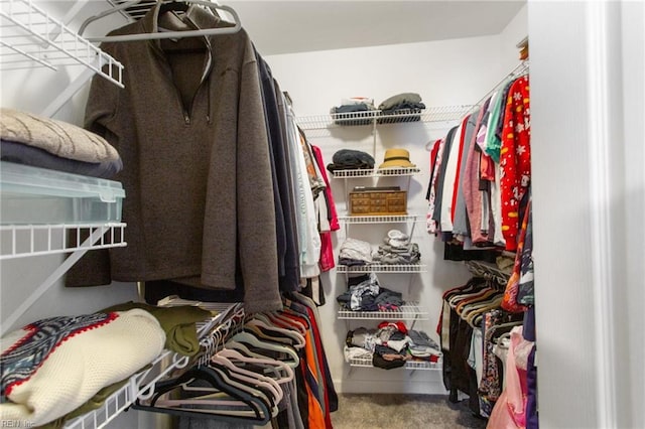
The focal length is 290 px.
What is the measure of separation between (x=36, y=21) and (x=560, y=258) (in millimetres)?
1175

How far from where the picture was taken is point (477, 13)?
1.87 meters

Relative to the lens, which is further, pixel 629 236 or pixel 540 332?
pixel 540 332

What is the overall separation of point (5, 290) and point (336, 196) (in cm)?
189

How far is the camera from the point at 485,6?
5.95 ft

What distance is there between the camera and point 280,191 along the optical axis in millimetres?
877

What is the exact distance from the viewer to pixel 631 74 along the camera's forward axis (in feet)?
0.96

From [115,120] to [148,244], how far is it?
350 millimetres

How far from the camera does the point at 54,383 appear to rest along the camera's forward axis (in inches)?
16.2

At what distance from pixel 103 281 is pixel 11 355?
36 centimetres

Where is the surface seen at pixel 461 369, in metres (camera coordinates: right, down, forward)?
(0.82, 0.92, 1.74)

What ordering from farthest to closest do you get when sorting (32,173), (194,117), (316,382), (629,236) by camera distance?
(316,382) → (194,117) → (32,173) → (629,236)

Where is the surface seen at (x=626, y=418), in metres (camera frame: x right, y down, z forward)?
(0.31, 0.21, 0.30)

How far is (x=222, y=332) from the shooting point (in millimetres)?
1134

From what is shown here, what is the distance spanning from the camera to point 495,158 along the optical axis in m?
1.23

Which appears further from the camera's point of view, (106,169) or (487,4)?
(487,4)

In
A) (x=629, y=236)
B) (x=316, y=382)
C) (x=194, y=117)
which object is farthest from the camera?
(x=316, y=382)

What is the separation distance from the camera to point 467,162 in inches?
57.1

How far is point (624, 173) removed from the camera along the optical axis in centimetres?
30

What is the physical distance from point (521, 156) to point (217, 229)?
3.58 ft

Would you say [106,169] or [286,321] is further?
[286,321]

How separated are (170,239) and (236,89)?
1.46ft

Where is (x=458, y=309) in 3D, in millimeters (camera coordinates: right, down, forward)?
(818, 574, 1776)
